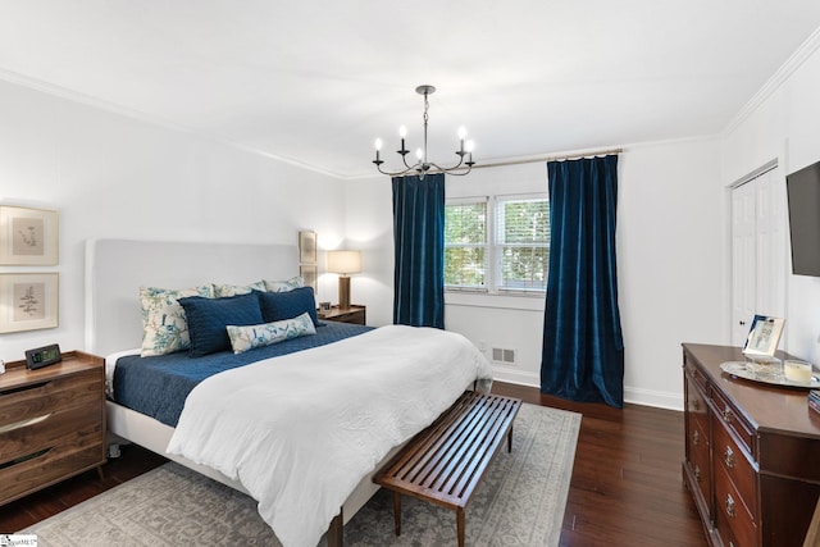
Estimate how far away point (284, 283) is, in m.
3.684
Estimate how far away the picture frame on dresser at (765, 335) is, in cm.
195.2
